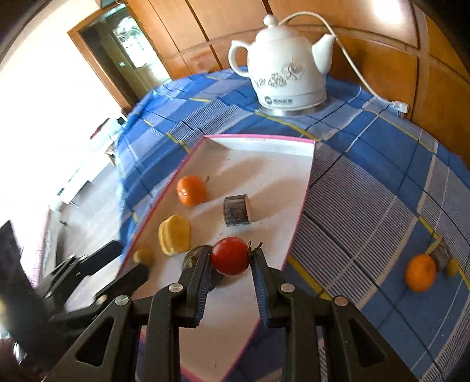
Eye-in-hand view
(1) Is the red tomato at pixel <229, 256> less than 10 mm in width? Return a boolean.
Solution: false
(2) Relative to where the red tomato at pixel <229, 256> is in the frame, is the white kettle at pixel <288, 69> up or down?
Solution: up
(3) For the white kettle at pixel <288, 69> to reach the red tomato at pixel <229, 256>, which depth direction relative to the camera is needed: farther or closer?
Solution: closer
